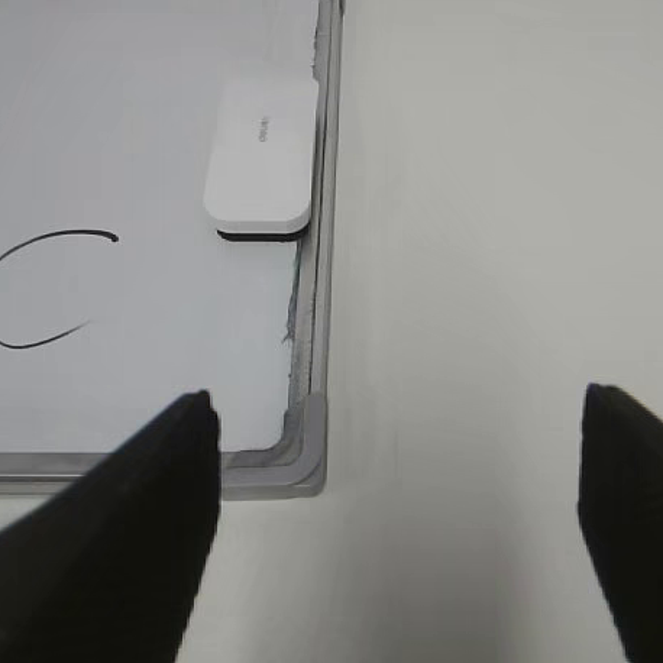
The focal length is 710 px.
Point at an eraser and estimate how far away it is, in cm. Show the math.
Pixel: (259, 157)
Edges: (211, 148), (315, 152)
Apparent size = √((315 − 211)² + (152 − 148)²) = 104 px
Actual size ≈ 6.4 cm
Distance from the camera = focal length × actual size / apparent size = 710 × 6.4 / 104 = 43.7 cm
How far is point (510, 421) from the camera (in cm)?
36.4
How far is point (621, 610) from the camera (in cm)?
10.6
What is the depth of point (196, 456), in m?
0.104
